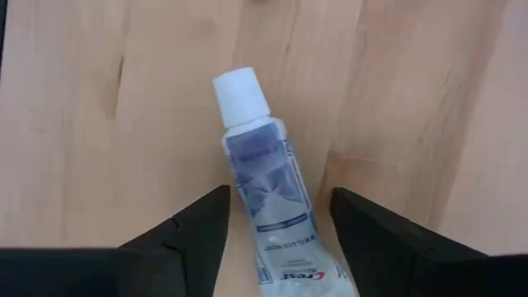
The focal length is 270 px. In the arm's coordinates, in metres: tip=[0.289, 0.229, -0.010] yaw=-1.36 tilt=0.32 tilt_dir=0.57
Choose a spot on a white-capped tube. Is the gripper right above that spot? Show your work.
White-capped tube: at (263, 186)
Where the gripper would land: (288, 195)
Gap right in the picture ≈ -0.009 m
Gap up in the picture ≈ 0.008 m
Picture right, in the arm's axes = (cos(yaw), sin(yaw)) = (cos(-1.36), sin(-1.36)) = (0.209, -0.978)
Picture up, in the arm's axes = (-sin(yaw), cos(yaw)) = (0.978, 0.209)
Move = gap right × picture right + gap up × picture up = -0.009 × (0.209, -0.978) + 0.008 × (0.978, 0.209) = (0.006, 0.010) m
Goal = tip + move = (0.289, 0.229) + (0.006, 0.010) = (0.295, 0.239) m
Distance to move = √(0.006² + 0.010²) = 0.012 m
Lined up (within 0.02 m)? 0.012 < 0.02, so yes
